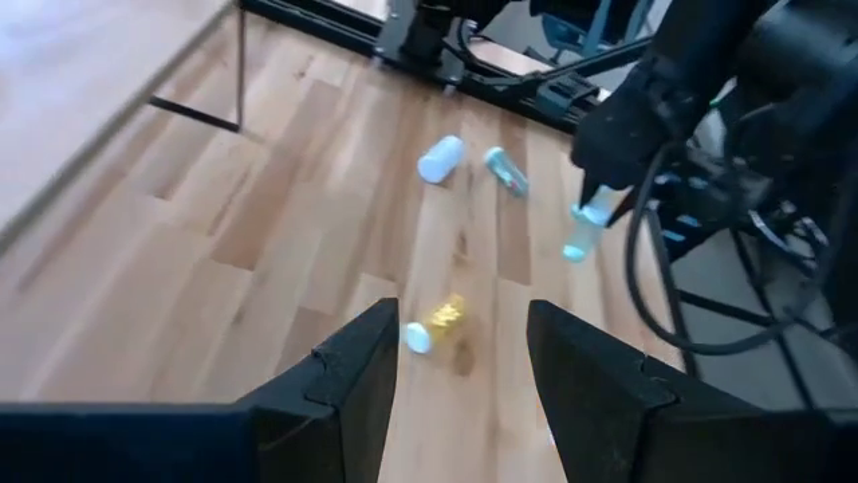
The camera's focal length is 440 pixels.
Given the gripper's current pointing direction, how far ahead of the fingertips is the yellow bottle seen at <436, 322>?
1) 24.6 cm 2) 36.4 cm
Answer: 1)
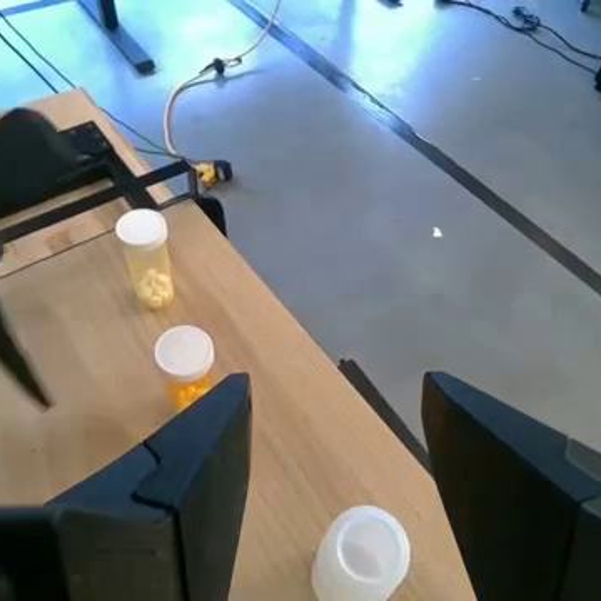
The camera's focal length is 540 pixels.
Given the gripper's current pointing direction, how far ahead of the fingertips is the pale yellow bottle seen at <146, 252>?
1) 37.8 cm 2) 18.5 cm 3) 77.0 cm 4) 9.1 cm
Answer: 2)
